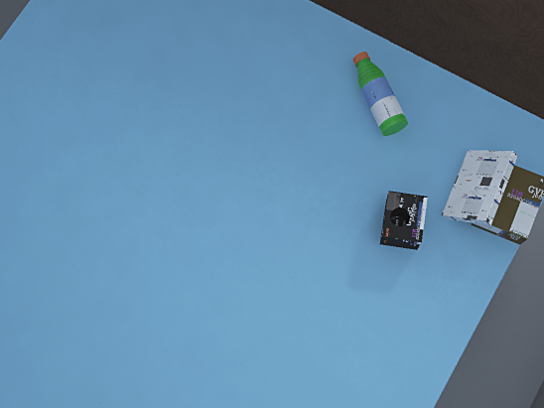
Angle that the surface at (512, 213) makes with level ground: 0°
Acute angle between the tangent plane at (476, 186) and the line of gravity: 44°
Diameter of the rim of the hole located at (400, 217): 1.3 in
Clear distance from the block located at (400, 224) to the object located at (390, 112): 4.6 in
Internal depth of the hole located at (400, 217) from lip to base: 2.4 in
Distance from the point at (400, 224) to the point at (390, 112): 7.8 in
